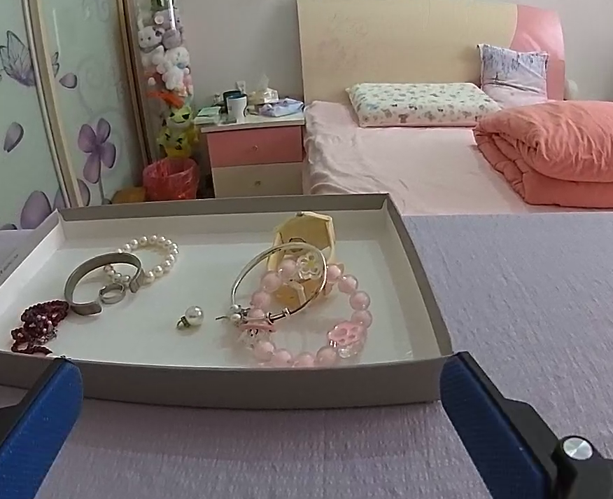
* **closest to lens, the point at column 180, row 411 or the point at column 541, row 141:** The point at column 180, row 411.
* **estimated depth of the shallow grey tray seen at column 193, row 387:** 8 in.
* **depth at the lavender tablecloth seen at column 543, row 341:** 10 in.
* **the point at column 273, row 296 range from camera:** 11 in.
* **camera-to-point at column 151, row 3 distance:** 68 in.
